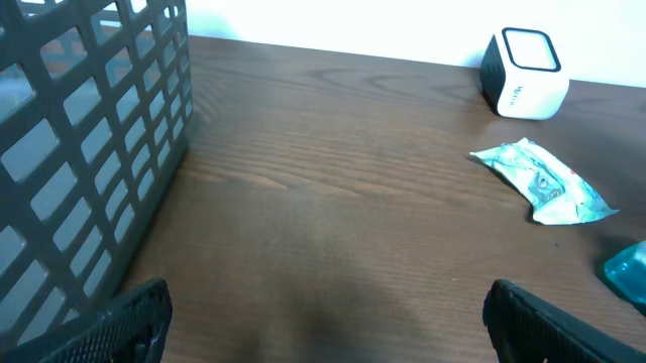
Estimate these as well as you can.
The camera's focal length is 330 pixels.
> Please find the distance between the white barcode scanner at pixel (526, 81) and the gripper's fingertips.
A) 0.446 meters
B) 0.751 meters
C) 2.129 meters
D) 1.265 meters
A
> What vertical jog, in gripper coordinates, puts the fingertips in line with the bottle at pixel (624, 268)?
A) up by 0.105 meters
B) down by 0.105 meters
B
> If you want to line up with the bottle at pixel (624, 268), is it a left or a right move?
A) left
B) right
B
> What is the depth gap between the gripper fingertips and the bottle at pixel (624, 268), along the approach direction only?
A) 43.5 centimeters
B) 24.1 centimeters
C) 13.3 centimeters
C
